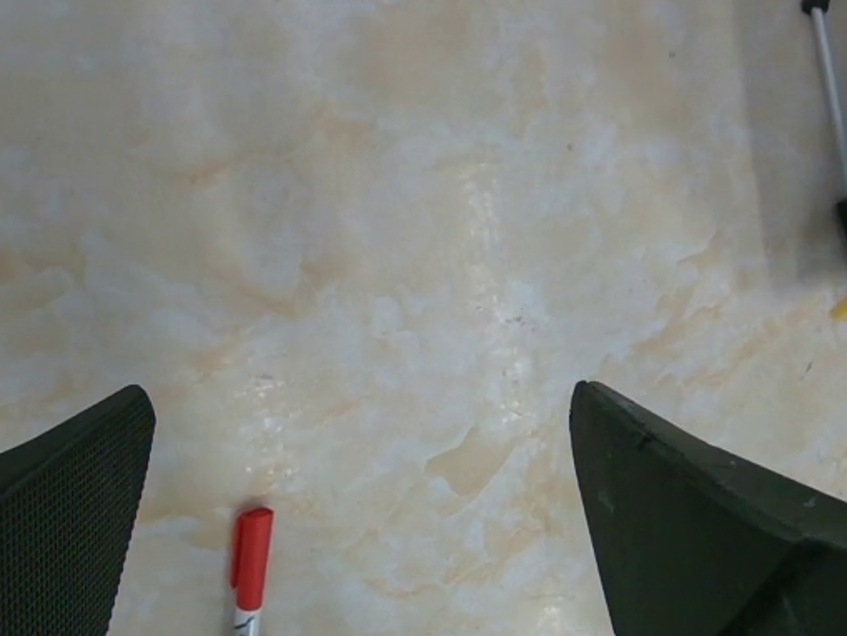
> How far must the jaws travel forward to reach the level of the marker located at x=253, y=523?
0.039 meters
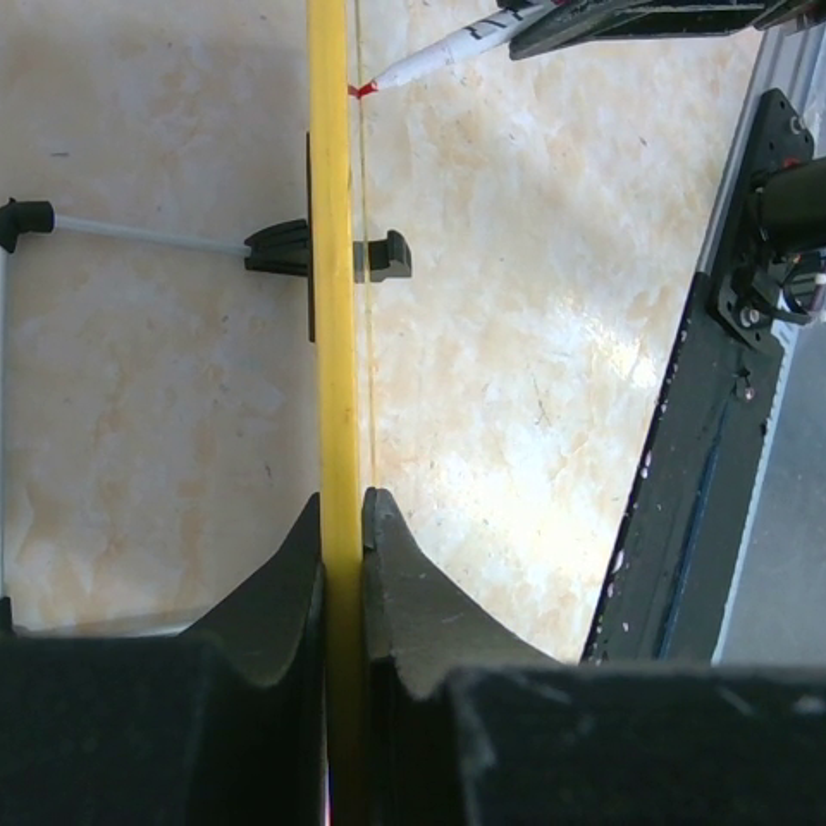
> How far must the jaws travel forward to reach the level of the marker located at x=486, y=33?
0.177 meters
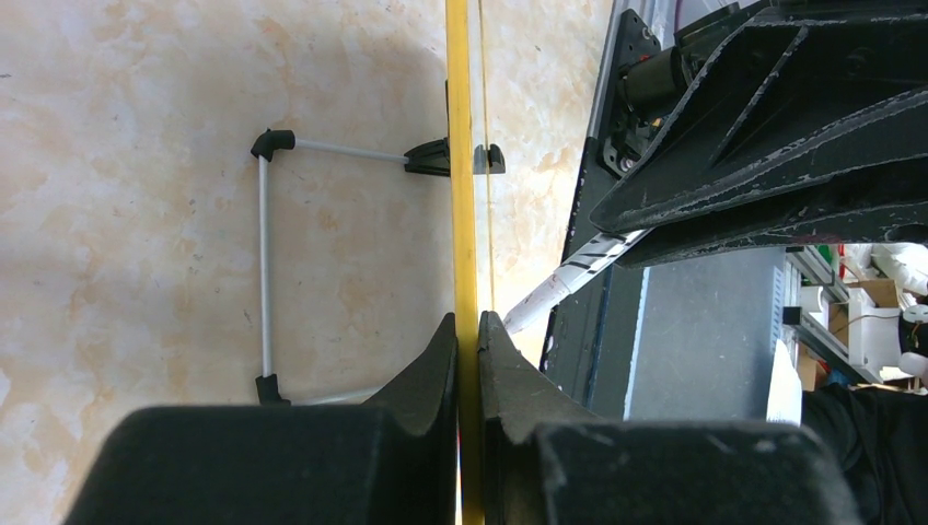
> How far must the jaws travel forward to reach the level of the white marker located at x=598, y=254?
0.020 meters
